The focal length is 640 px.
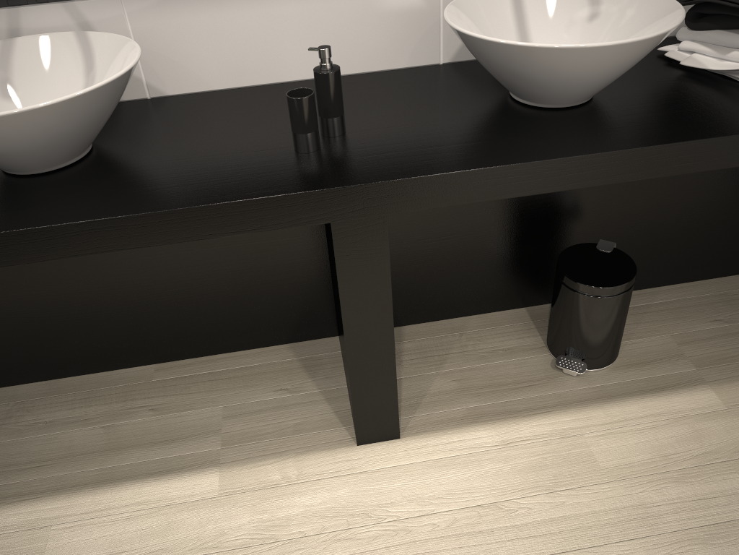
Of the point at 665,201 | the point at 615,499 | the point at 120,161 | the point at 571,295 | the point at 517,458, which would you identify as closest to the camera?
the point at 120,161

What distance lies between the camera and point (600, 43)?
1324 millimetres

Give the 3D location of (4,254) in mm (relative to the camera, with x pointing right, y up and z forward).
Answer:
(-748, 5, 1311)

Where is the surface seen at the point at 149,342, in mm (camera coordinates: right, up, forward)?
(-725, -281, 2103)

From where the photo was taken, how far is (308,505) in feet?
5.54

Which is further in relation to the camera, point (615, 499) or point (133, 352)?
point (133, 352)

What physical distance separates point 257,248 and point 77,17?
79 cm

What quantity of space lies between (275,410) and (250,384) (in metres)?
0.15

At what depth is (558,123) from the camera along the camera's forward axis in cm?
152

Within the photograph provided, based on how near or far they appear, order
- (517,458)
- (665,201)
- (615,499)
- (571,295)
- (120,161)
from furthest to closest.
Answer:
(665,201)
(571,295)
(517,458)
(615,499)
(120,161)

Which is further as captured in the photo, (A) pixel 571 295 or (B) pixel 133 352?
(B) pixel 133 352

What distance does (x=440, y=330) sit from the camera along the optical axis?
2204 millimetres

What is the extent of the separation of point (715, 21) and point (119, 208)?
160 centimetres

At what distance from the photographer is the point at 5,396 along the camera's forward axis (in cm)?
208

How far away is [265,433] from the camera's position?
189 cm

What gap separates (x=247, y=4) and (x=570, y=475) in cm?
153

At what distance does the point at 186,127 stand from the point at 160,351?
2.76 feet

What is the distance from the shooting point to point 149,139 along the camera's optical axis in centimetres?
160

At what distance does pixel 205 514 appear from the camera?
1687mm

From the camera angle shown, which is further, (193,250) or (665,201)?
(665,201)

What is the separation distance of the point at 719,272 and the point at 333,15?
64.7 inches

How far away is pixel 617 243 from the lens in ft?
7.11

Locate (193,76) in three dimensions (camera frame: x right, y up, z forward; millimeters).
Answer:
(-501, 511, 1816)
